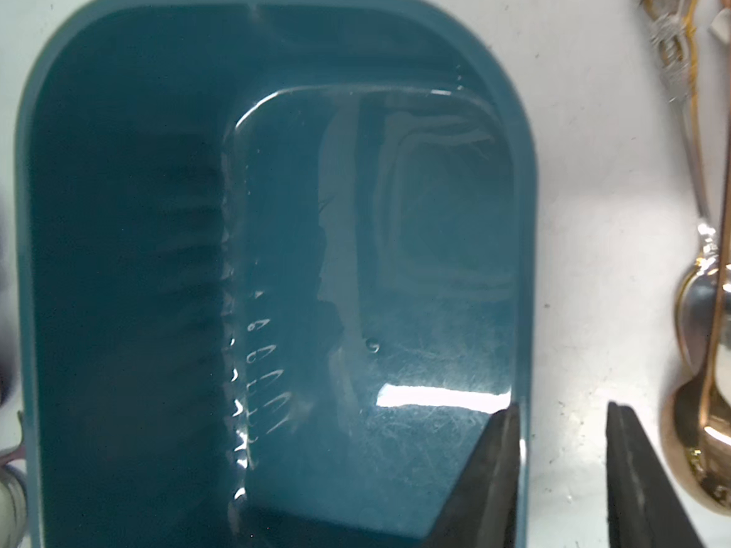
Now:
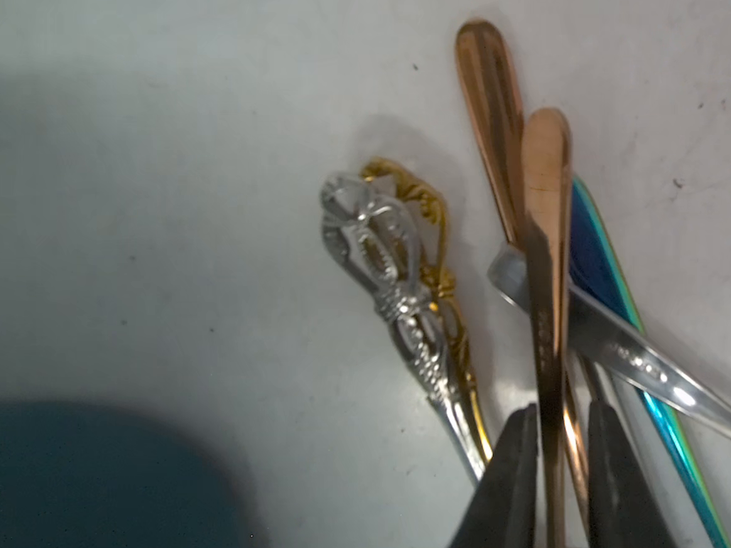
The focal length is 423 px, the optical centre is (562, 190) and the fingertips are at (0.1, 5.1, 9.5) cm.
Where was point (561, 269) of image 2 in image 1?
out of view
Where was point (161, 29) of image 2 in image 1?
out of view
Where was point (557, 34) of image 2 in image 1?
out of view
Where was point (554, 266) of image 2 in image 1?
out of view
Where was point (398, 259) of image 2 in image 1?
[673, 2]
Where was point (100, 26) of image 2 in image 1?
out of view
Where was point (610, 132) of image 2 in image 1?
out of view
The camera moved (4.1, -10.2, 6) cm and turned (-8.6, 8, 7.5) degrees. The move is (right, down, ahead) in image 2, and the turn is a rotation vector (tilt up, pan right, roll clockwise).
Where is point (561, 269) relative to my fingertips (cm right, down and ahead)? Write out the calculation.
Same point in image 1: out of view, so can't triangulate
Depth by eye: about 8.8 cm
Right of the camera = (x - centre x) * depth / focal length = (561 - 562) * 8.8 / 423 = 0.0 cm
Down from the camera = (y - centre y) * depth / focal length = (269 - 190) * 8.8 / 423 = 1.6 cm
Offset = (right, down, depth) - fingertips = (0.0, 1.6, 8.8) - (0.1, 5.1, 9.5) = (-0.1, -3.5, -0.7) cm
Would the fingertips close on that exact spot? no
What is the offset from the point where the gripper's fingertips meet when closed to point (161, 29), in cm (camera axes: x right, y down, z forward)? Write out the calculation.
Same point in image 1: out of view, so can't triangulate
Depth by eye: about 8.4 cm
Right of the camera: about -8.0 cm
Down from the camera: about -3.0 cm
Offset = (right, down, depth) - fingertips = (-8.0, -3.0, 8.4) - (0.1, 5.1, 9.5) = (-8.1, -8.1, -1.1) cm
Would the fingertips close on that exact spot? no
